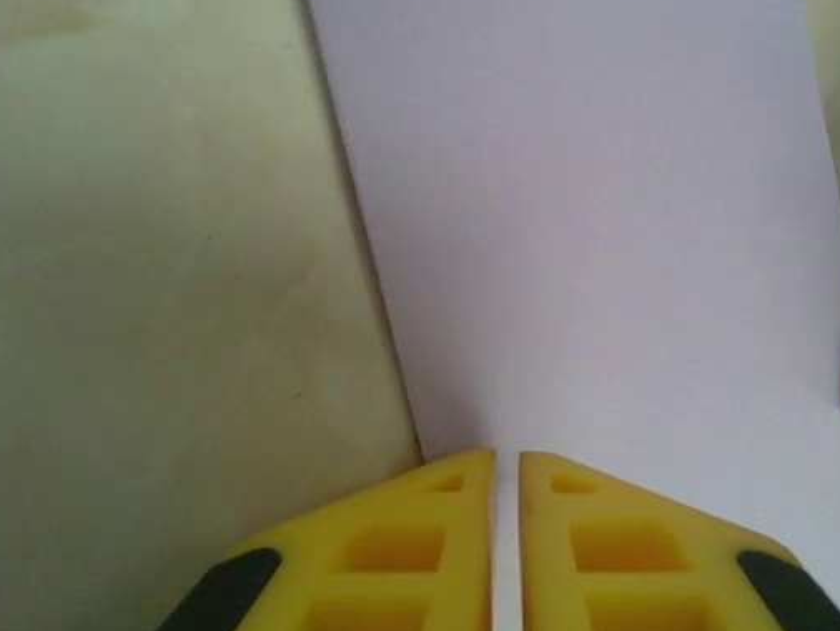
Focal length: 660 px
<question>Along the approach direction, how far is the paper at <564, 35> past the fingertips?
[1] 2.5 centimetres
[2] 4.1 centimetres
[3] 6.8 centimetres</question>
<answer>2</answer>
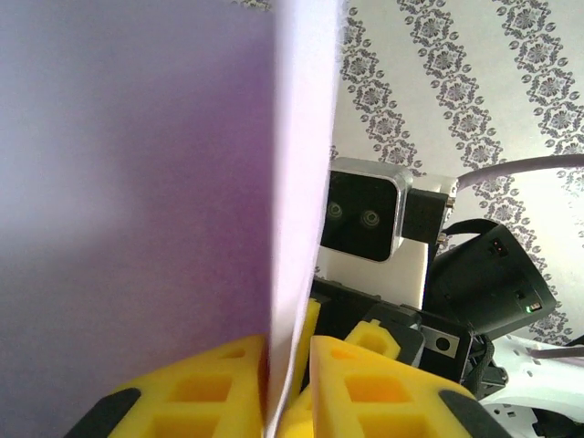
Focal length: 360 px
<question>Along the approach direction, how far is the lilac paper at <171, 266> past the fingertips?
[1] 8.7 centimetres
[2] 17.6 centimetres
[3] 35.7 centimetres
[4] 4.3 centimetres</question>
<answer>4</answer>
